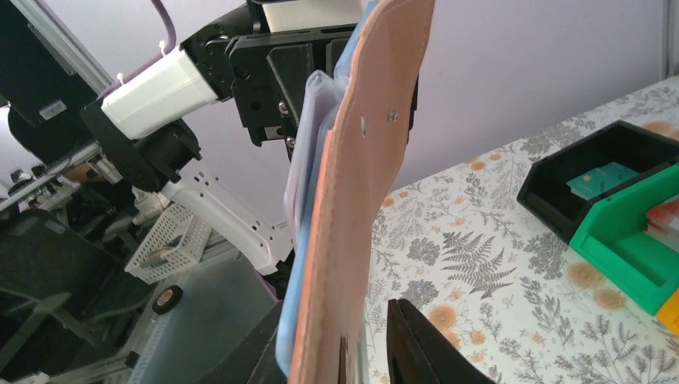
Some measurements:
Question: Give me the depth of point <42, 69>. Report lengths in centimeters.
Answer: Approximately 75.0 cm.

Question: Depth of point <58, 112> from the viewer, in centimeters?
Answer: Around 78.5 cm.

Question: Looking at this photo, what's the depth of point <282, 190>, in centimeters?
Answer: Approximately 84.5 cm.

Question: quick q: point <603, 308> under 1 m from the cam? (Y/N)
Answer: Y

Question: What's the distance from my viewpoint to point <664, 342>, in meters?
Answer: About 0.359 m.

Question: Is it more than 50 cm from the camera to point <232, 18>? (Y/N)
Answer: N

